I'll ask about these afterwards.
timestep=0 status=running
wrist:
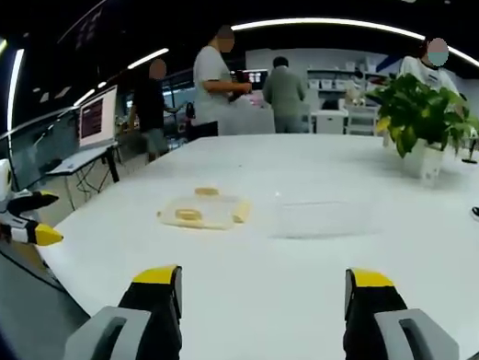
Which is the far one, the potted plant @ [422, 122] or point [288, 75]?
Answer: Point [288, 75]
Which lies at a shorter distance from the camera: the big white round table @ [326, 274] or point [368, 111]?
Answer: The big white round table @ [326, 274]
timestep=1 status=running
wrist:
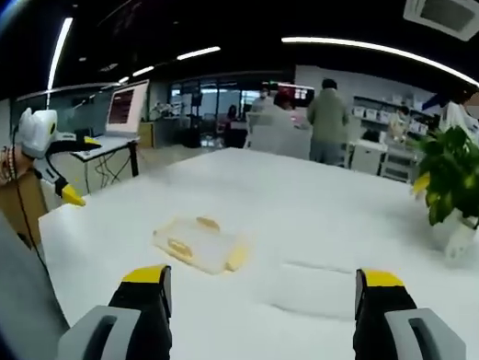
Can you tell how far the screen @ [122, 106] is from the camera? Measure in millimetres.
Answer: 750 mm
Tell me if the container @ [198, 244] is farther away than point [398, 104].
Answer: No
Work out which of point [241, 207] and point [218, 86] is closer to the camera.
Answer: Point [241, 207]
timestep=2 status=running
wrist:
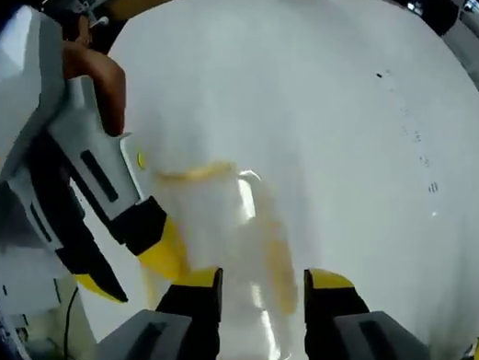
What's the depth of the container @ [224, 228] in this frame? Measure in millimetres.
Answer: 208 mm
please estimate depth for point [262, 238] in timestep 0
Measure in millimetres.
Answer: 308 mm
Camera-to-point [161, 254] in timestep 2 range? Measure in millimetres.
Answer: 92 mm
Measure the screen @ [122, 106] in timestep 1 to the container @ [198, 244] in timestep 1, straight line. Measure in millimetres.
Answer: 772 mm
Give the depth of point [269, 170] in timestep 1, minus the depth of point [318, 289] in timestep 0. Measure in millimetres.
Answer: 656 mm
